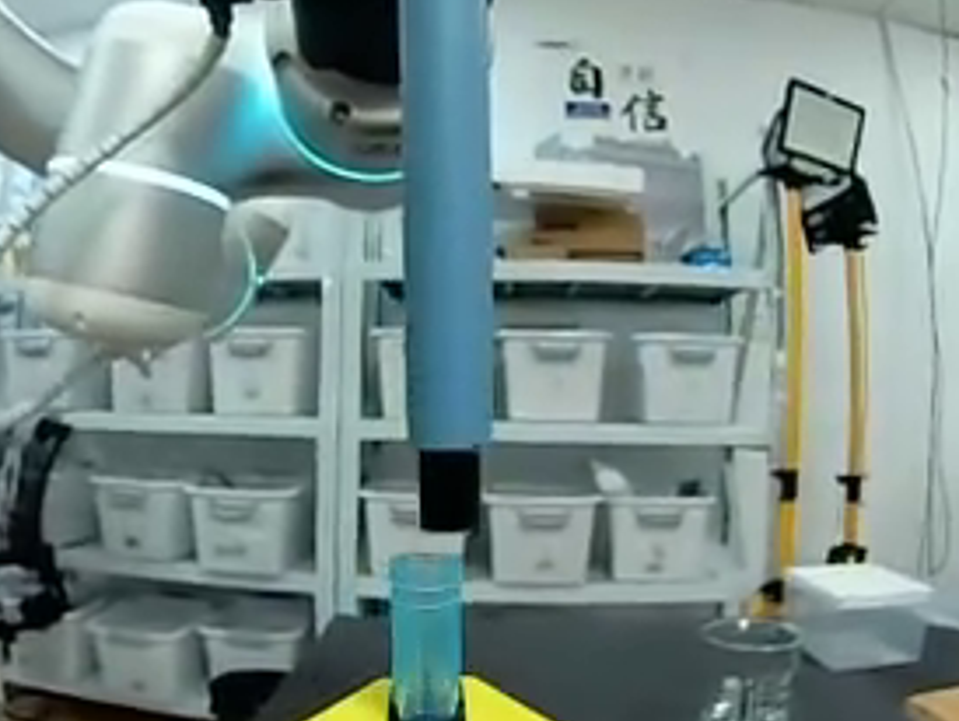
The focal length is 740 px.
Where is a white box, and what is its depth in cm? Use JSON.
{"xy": [551, 369], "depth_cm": 188.0}
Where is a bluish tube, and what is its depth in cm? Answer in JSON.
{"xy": [428, 579], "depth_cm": 10.8}
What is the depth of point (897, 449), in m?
2.246
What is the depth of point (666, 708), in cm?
48.1
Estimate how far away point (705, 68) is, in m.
2.361
